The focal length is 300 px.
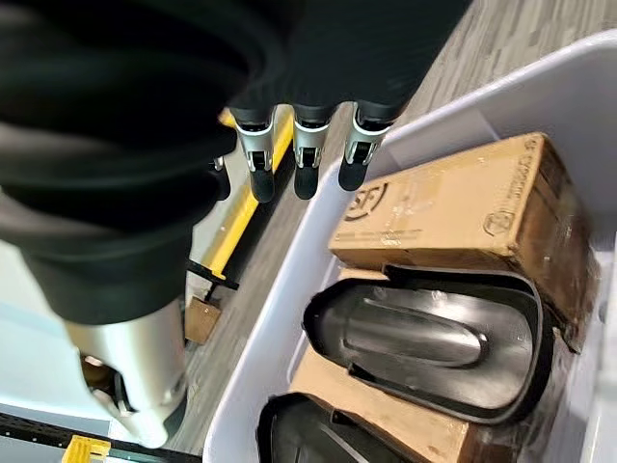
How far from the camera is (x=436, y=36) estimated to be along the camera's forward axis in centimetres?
6.8

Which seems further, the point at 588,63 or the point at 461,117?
the point at 461,117

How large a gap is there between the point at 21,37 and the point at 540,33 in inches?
44.01

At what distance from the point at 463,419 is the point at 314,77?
250mm

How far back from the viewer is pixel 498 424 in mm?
206

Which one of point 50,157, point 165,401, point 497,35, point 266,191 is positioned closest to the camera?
point 50,157

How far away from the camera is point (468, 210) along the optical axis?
0.249 meters

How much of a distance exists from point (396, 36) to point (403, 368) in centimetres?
28.0

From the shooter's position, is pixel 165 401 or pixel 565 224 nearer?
pixel 165 401

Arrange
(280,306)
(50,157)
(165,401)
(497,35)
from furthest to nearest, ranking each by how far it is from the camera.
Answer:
1. (497,35)
2. (280,306)
3. (165,401)
4. (50,157)

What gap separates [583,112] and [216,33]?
0.290m

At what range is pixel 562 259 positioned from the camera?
9.59 inches

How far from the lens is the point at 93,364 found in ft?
0.242

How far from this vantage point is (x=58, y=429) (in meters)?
0.576

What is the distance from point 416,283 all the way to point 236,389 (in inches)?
10.23

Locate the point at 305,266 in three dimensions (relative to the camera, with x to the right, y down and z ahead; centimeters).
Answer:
(1.6, 2.9, 43.4)

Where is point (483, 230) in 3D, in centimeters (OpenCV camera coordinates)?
(14.3, -1.2, 23.1)

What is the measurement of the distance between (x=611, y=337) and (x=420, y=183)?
0.609 ft

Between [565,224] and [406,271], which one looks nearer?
[565,224]

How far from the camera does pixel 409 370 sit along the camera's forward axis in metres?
0.277

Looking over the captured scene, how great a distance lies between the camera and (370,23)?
62mm

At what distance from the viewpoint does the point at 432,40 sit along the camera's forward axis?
69mm

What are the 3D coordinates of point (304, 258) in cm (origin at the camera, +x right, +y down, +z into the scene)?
(1.4, 1.7, 43.4)
